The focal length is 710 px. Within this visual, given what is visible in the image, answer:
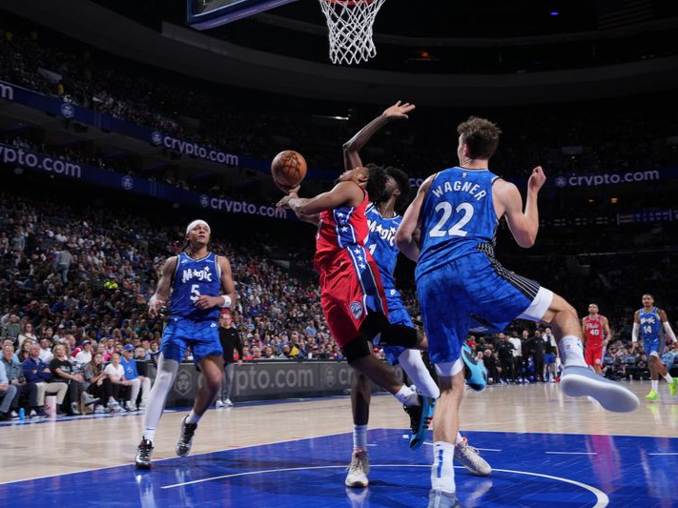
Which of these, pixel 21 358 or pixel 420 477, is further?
pixel 21 358

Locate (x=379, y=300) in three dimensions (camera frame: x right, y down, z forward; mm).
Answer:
(286, 334, 5109)

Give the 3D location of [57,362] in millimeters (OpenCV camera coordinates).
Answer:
(-4880, 1886, 12342)

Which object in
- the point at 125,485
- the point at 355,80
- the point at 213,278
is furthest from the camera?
the point at 355,80

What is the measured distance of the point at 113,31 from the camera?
29190mm

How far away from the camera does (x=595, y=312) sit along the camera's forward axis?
14.0 meters

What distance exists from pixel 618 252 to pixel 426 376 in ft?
111

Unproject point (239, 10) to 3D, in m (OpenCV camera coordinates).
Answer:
(-1.23, -3.02, 8.83)

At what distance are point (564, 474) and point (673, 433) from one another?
3.09 m

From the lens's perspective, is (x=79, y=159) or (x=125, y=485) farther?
(x=79, y=159)

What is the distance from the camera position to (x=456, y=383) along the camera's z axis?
400 cm

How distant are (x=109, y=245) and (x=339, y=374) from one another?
31.4 ft

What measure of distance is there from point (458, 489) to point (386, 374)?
0.94 m

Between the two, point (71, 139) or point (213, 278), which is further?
point (71, 139)

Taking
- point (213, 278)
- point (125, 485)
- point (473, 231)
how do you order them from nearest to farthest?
point (473, 231) < point (125, 485) < point (213, 278)

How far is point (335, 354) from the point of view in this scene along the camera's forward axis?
800 inches

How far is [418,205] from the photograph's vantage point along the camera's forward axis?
4.13m

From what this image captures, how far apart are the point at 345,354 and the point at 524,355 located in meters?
19.5

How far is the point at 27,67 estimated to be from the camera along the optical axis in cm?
2520

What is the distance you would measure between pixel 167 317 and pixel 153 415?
0.91 m

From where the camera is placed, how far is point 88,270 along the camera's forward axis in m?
20.3

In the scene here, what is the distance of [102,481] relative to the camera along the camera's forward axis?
508 centimetres

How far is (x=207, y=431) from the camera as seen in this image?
8.93 meters
